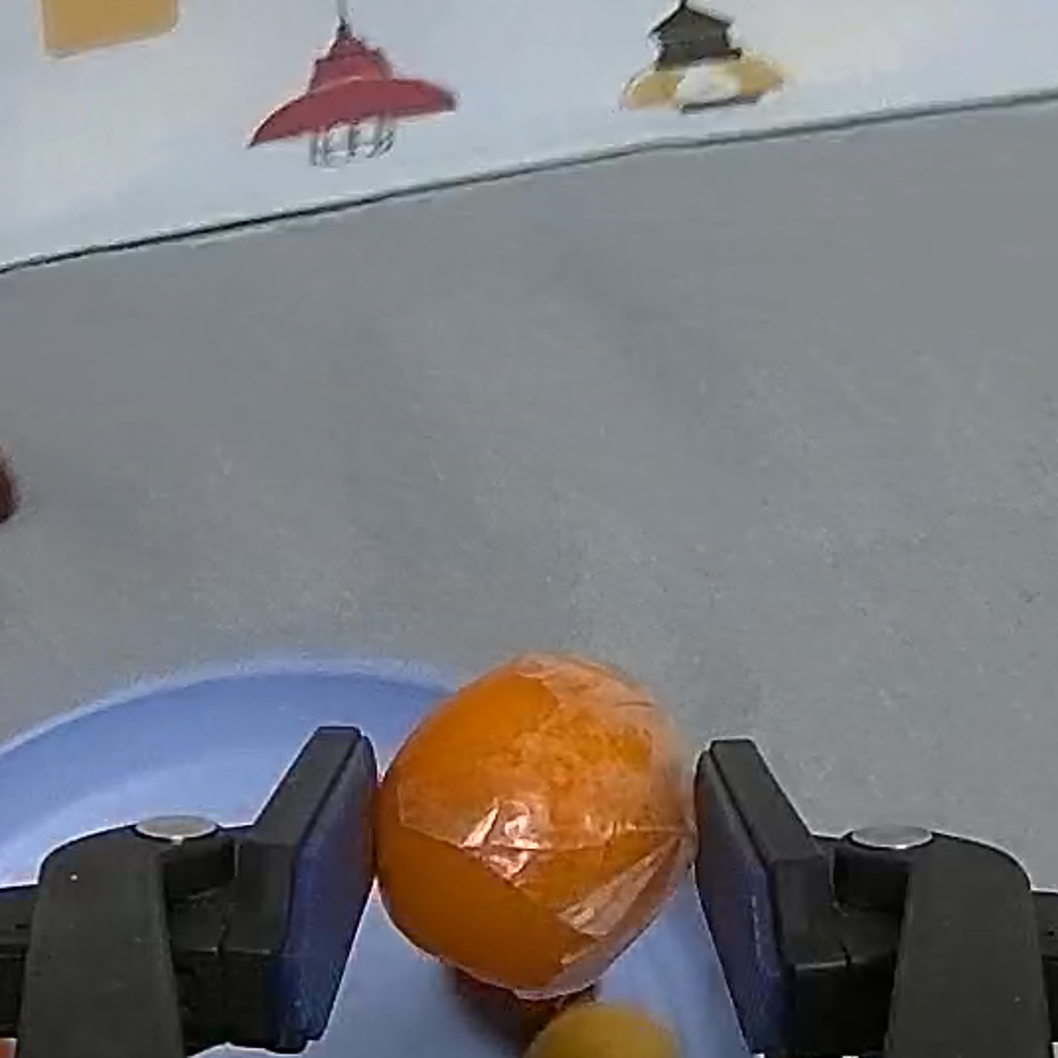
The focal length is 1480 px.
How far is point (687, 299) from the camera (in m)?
0.447
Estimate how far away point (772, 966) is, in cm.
9.8
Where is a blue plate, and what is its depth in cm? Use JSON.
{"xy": [137, 749], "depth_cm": 31.1}
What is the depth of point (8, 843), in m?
0.301
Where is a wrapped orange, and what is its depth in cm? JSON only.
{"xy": [535, 816], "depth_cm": 13.5}
